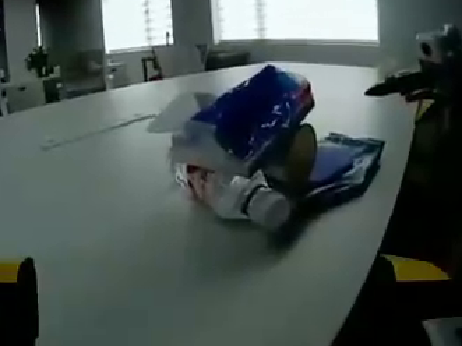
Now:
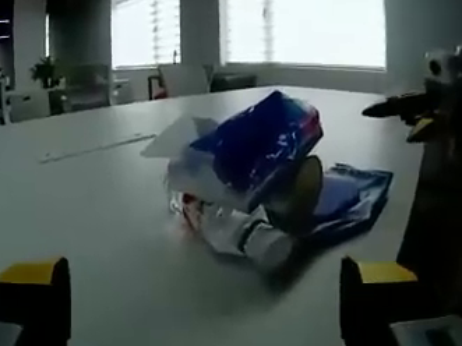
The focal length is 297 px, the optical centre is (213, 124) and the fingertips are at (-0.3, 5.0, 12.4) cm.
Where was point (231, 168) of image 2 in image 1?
[231, 136]
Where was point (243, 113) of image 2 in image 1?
[239, 87]
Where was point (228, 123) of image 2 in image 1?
[226, 96]
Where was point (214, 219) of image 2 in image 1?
[217, 186]
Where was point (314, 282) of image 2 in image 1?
[313, 243]
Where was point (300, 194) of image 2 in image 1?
[296, 159]
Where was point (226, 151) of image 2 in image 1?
[226, 121]
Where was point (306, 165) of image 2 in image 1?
[300, 132]
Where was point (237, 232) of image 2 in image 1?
[240, 197]
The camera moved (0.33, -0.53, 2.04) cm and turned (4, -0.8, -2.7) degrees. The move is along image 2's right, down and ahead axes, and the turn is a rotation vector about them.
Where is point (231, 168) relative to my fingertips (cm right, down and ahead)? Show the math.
Same point in image 1: (231, 136)
Lens distortion: small
Without the rotation = (231, 136) rotated by (-4, 0.8, 2.7) degrees = (234, 158)
Parallax in y = 158 - 168 = -10 px
Pixels from centre = 158 - 124 = 34 px
Depth = (focal length × move down - pixels from centre × move ahead) / parallax = (297 × (-0.53) - 34 × 2.04) / (-10) = (-157.41 - 69.36) / (-10) = -226.77 / (-10) = 22.7 cm
Right of the camera = (x - centre x) × depth / focal length = (231 - 213) × 22.7 / 297 = 1.4 cm
Down from the camera = (y - centre y) × depth / focal length = (168 - 124) × 22.7 / 297 = 3.4 cm
Offset = (right, down, depth) - fingertips = (1.4, 3.4, 22.7) - (-0.3, 5.0, 12.4) = (1.7, -1.6, 10.3) cm
If I closed now, would that point be between the fingertips? no
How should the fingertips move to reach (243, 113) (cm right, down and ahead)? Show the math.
Same point in image 1: (239, 87)
Lens distortion: small
Without the rotation = (239, 87) rotated by (-4, 0.8, 2.7) degrees = (244, 109)
Parallax in y = 109 - 113 = -4 px, too small to triangulate
Estimated depth ≈ 27.4 cm
Right of the camera = (x - centre x) × depth / focal length = (243 - 213) × 27.4 / 297 = 2.8 cm
Down from the camera = (y - centre y) × depth / focal length = (113 - 124) × 27.4 / 297 = -1.0 cm
Offset = (right, down, depth) - fingertips = (2.8, -1.0, 27.4) - (-0.3, 5.0, 12.4) = (3.1, -6.0, 15.0) cm
If I closed now, would that point be between the fingertips? no
